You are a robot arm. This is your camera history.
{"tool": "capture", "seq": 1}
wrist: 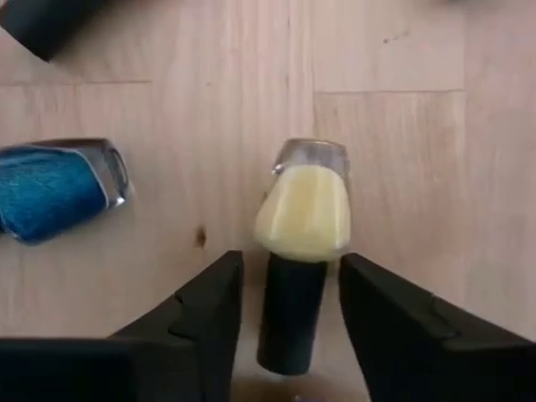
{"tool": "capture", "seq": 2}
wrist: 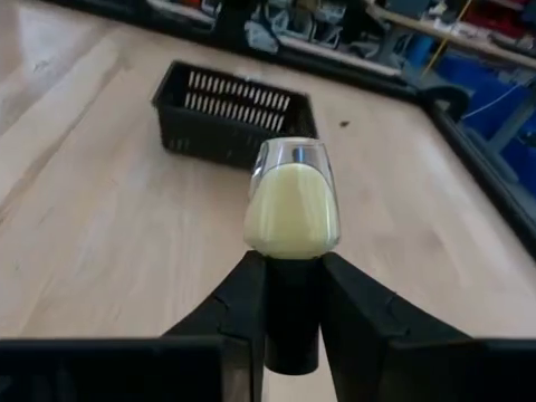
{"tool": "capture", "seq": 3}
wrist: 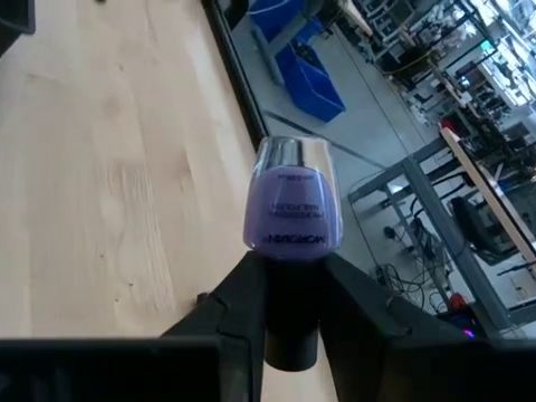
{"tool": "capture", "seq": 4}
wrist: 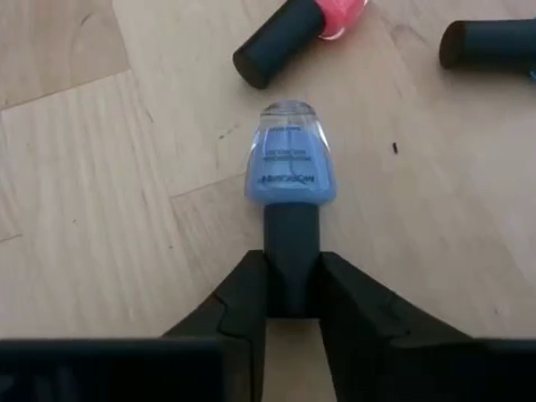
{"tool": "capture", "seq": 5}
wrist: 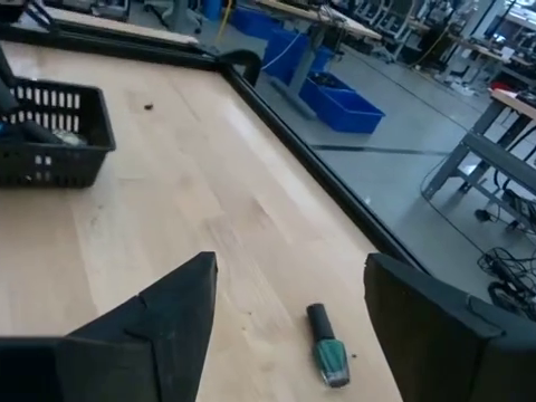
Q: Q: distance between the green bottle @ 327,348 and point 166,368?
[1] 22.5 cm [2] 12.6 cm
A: [1]
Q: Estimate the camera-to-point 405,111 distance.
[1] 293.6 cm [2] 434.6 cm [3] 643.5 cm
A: [2]
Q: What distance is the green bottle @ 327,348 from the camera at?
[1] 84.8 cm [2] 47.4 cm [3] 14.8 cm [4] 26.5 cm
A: [4]
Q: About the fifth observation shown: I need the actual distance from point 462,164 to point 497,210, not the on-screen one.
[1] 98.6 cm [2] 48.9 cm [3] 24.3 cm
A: [2]
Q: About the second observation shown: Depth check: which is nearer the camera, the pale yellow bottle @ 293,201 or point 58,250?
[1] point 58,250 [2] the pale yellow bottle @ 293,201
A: [2]
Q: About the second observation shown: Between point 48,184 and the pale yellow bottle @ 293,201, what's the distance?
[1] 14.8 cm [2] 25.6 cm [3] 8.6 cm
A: [2]
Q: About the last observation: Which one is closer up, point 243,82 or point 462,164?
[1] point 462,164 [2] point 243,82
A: [2]
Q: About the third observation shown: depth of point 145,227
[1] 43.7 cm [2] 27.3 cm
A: [2]
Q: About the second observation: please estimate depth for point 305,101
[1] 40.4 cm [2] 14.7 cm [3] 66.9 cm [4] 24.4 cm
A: [1]
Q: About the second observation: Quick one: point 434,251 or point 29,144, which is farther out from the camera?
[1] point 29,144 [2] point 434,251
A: [2]
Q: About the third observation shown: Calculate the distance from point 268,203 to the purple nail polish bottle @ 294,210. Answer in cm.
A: 0.7 cm
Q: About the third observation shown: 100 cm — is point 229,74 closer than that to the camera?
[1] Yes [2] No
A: [1]
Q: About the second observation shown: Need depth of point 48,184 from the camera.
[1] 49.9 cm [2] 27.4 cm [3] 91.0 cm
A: [2]
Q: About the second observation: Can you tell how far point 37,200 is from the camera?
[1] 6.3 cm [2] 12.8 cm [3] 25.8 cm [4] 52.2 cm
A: [3]
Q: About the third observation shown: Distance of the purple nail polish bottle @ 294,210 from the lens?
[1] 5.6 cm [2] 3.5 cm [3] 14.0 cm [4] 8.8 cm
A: [4]
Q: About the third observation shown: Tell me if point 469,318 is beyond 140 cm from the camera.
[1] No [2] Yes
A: [2]
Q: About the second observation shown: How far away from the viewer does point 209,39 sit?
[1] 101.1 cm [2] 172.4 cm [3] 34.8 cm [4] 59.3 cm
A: [4]
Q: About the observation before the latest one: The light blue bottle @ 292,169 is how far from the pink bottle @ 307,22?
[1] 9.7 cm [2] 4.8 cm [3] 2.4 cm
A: [2]
